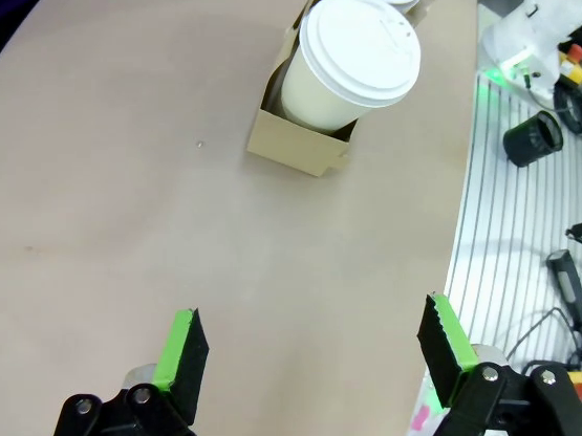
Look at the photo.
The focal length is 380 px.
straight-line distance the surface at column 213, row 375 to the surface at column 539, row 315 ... 614 mm.
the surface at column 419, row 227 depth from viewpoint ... 416 mm.
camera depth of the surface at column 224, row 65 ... 405 mm.
